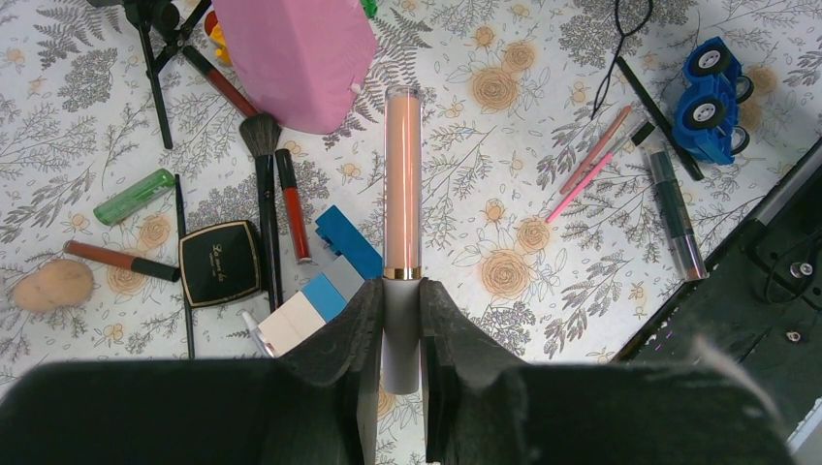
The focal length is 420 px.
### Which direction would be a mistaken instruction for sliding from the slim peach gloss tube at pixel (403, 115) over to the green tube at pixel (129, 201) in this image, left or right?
right

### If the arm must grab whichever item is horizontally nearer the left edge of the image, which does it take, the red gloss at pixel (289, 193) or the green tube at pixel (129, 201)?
the green tube

